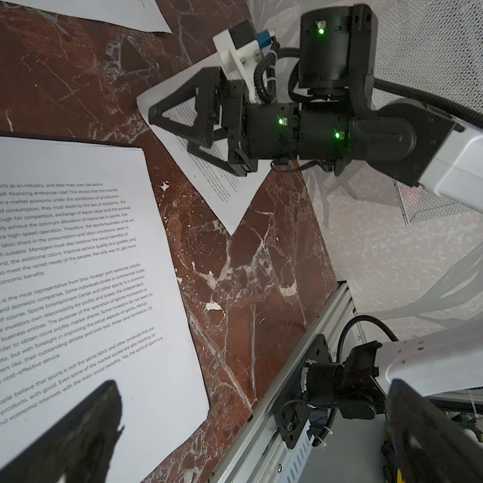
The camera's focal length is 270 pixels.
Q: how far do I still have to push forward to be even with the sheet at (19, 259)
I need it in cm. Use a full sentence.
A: For the fingertips to be even with the sheet at (19, 259), the arm must advance 12.6 cm.
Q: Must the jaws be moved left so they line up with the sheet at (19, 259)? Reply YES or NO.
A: YES
